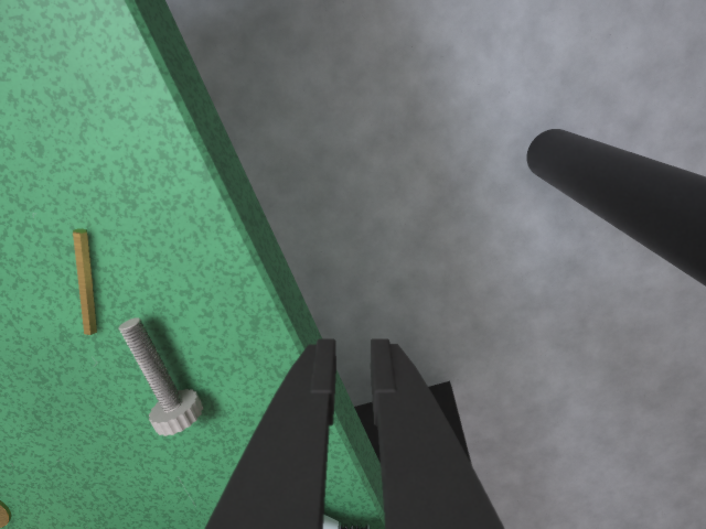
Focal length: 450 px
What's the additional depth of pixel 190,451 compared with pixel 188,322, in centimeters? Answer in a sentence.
It's 2.7 cm deeper.
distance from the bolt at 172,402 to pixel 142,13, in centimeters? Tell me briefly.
Around 13.5 cm.
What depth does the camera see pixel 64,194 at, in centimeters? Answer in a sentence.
I'd estimate 15.5 cm.
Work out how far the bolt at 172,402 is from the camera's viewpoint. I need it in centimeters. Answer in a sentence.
The bolt at 172,402 sits about 17.5 cm away.
